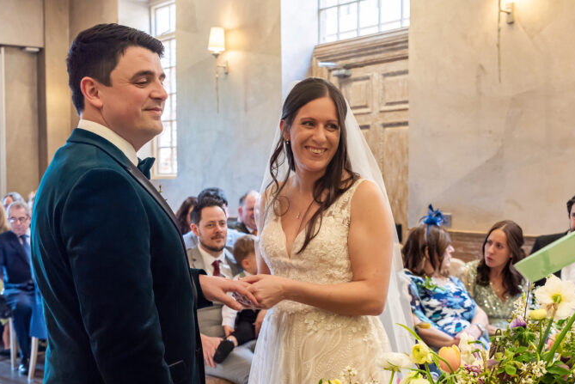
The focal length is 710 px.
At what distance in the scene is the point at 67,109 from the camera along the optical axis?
1131cm

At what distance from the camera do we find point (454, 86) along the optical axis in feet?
19.6

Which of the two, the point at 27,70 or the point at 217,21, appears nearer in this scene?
the point at 217,21

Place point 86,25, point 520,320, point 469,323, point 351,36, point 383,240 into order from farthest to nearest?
point 86,25 → point 351,36 → point 469,323 → point 383,240 → point 520,320

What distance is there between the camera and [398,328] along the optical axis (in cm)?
244

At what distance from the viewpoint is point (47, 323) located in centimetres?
150

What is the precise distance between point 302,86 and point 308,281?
596mm

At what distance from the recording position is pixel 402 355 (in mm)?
1180

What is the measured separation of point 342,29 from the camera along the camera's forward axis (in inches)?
305

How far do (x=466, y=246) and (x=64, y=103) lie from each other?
7.67 meters

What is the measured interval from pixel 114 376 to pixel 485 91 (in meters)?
4.95

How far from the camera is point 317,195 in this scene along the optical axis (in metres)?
2.19

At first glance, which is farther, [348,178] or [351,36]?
[351,36]

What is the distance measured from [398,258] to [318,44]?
5.64 m

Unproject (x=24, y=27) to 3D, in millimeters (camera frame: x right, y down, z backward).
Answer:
(-4187, -2628, -11132)

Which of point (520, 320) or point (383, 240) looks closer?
point (520, 320)

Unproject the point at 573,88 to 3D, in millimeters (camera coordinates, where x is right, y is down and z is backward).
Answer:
(2055, -746, -5226)

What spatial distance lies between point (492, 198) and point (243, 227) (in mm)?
2102

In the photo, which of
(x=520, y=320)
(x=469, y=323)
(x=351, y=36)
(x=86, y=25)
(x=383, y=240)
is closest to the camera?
(x=520, y=320)

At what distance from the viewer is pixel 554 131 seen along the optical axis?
5338 millimetres

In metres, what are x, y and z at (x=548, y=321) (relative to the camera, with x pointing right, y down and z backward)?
(0.48, 0.24, -1.34)

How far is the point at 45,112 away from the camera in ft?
36.7

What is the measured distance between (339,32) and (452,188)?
260 cm
